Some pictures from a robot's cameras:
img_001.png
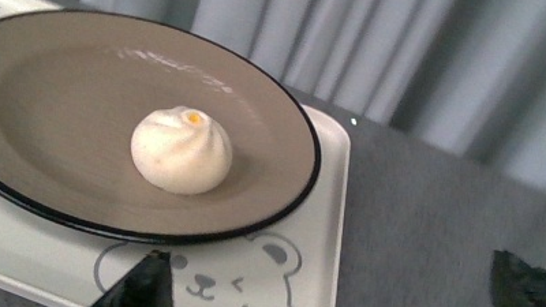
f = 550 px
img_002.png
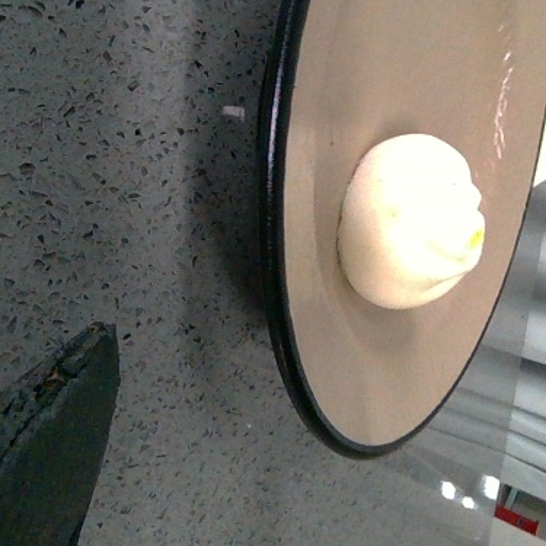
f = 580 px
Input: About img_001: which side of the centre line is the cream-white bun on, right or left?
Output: left
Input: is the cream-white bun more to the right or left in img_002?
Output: right
